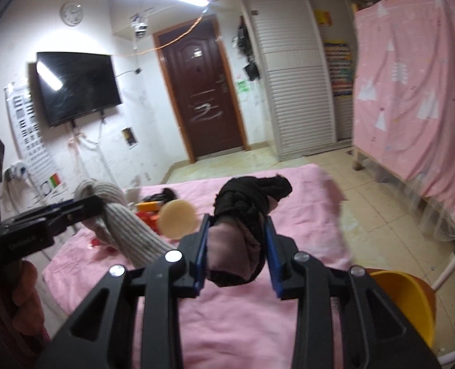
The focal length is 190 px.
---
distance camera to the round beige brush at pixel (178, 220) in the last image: 300 mm.
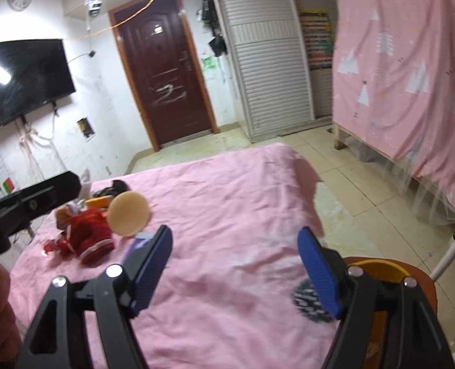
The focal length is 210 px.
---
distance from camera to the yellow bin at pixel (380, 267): 242 mm.
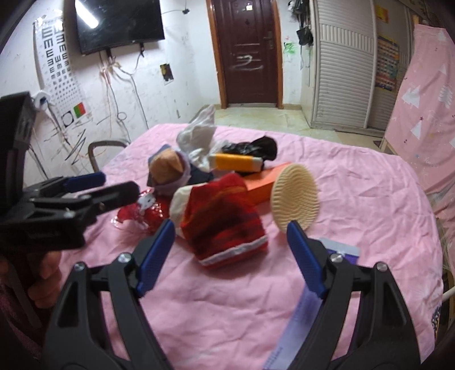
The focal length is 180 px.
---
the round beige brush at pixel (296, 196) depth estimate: 159 mm.
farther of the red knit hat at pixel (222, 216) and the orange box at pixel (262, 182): The orange box.
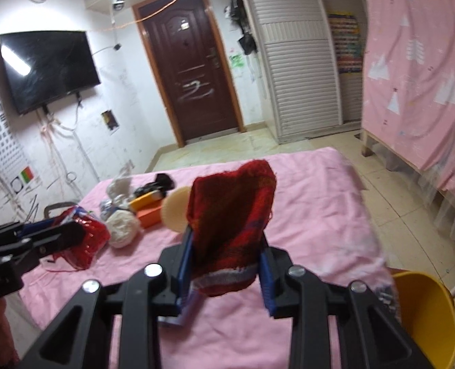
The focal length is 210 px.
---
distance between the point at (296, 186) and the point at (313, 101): 1917 mm.
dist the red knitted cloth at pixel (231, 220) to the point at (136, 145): 2284 mm.
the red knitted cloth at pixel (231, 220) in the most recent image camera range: 104 mm.
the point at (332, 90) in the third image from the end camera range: 1955 mm.
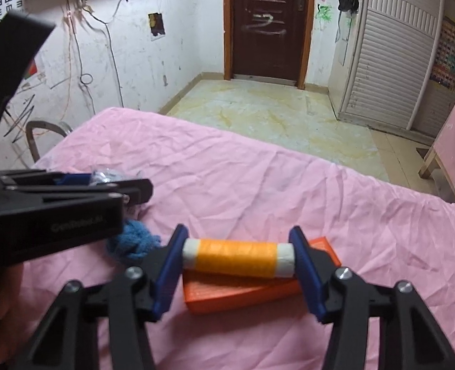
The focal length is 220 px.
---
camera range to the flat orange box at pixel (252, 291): 104 mm.
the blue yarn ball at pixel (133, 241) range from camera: 117 mm.
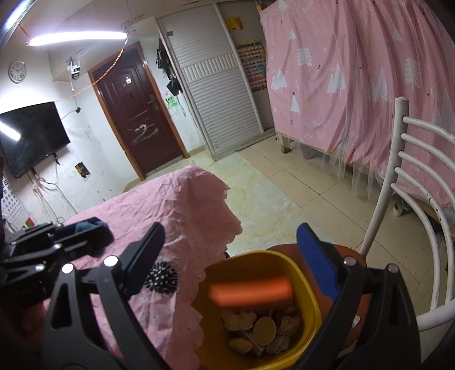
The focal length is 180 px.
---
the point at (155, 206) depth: 300 mm.
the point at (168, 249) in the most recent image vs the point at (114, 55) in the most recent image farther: The point at (114, 55) in the most recent image.
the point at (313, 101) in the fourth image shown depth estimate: 1843 mm.
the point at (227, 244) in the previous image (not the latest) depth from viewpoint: 110 mm.
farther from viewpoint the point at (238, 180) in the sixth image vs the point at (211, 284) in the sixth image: The point at (238, 180) in the sixth image.
